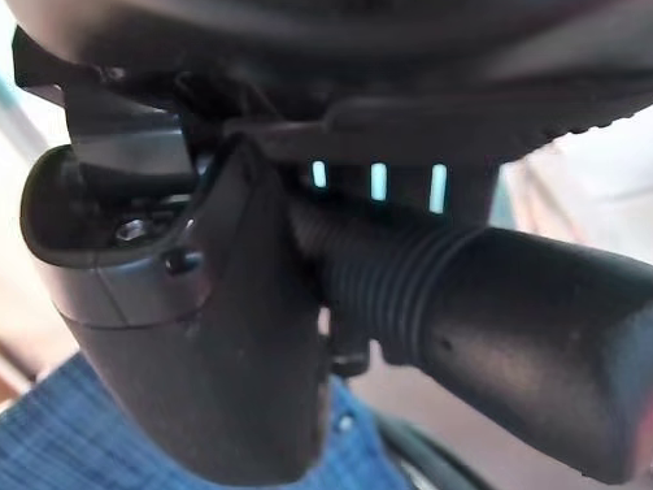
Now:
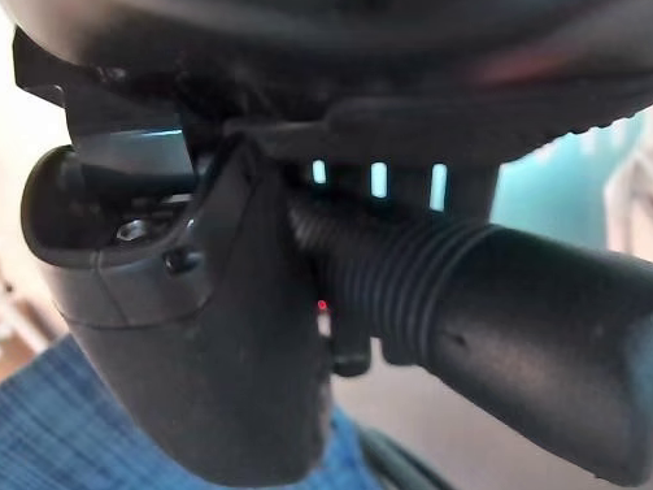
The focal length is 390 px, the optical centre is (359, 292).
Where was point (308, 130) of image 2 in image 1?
on the gripper
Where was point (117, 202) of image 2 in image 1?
on the gripper
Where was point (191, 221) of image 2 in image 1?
on the gripper
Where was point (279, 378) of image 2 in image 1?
on the gripper
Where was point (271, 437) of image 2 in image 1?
on the gripper
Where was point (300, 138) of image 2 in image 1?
on the gripper
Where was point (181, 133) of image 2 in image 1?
on the gripper
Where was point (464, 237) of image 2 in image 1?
on the gripper
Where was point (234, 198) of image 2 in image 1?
on the gripper
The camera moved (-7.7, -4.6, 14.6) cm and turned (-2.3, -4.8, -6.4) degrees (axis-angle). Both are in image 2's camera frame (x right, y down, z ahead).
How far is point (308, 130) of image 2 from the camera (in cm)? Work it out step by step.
Match in image 1: it moves with the camera, so can't triangulate
Estimated depth ~ 6.0 cm
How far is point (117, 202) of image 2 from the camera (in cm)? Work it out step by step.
Match in image 1: it moves with the camera, so can't triangulate
Estimated depth ~ 5.9 cm
